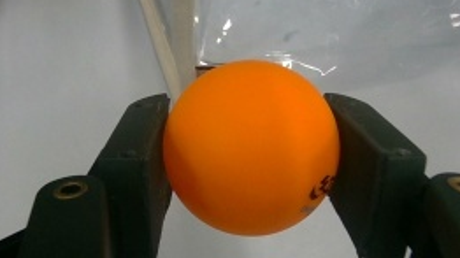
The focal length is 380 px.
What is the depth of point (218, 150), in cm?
8.5
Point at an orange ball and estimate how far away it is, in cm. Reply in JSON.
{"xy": [251, 132], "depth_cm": 8.4}
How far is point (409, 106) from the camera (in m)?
0.25
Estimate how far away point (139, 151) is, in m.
0.08
